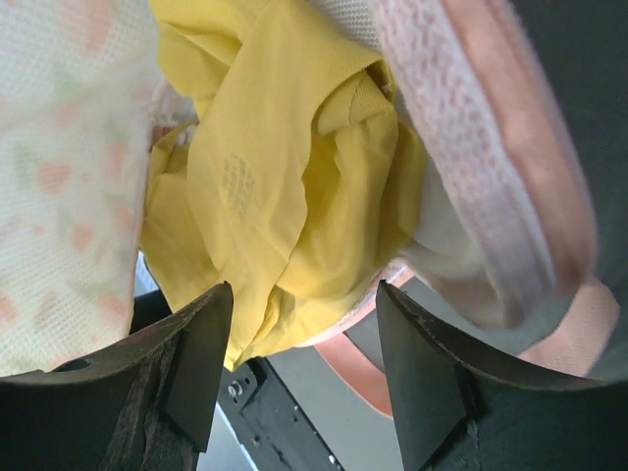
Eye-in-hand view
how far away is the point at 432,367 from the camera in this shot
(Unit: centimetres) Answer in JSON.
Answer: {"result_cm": 8.4}
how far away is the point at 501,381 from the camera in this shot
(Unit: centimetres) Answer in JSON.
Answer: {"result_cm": 6.1}
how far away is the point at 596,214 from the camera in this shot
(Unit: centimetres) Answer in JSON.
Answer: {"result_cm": 13.4}
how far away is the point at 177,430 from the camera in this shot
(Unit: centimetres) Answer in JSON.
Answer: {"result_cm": 8.7}
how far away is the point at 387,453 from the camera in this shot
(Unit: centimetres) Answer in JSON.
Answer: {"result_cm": 23.9}
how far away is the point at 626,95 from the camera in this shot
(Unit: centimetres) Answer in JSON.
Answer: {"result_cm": 12.0}
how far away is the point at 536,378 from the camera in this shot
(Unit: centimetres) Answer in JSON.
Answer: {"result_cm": 6.4}
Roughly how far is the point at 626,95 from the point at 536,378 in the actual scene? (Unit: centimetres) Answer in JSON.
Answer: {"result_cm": 10.8}
